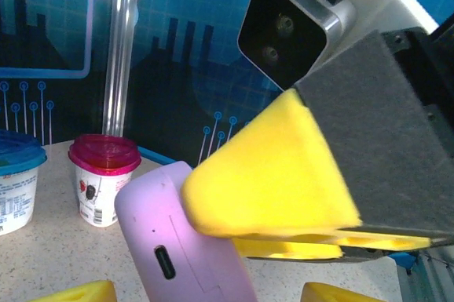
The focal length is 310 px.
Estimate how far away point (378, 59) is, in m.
0.065
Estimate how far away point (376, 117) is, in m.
0.065
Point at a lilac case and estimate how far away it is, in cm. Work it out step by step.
Location: (188, 274)
Opposite edges: (143, 284), (233, 247)
Apparent size = sqrt((233 - 143)^2 + (284 - 247)^2) = 97 px
Actual size ≈ 2.8 cm
Distance = focal length * actual size / apparent size = 310 * 2.8 / 97 = 8.9 cm
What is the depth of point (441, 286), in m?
0.477
